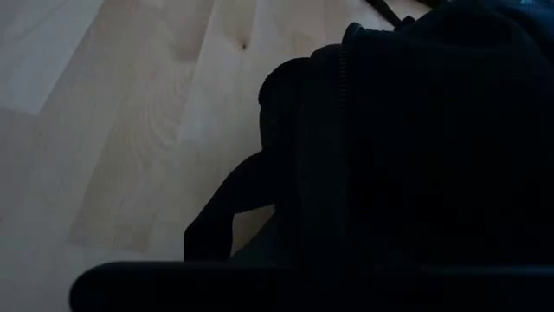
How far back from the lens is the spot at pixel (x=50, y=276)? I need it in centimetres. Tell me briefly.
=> About 15 centimeters.
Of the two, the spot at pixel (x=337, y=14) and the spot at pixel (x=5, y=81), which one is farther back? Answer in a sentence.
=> I'd go with the spot at pixel (x=337, y=14).
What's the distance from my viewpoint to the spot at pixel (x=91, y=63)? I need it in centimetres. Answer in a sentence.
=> The camera is 21 centimeters from the spot at pixel (x=91, y=63).
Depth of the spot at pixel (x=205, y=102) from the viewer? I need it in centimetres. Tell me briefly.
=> Depth: 23 centimeters.
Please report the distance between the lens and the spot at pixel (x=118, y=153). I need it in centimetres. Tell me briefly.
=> Approximately 19 centimeters.
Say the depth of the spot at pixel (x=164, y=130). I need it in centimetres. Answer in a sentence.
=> That's 21 centimeters.
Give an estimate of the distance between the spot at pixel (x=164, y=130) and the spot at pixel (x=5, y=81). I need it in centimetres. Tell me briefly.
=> Looks like 10 centimeters.
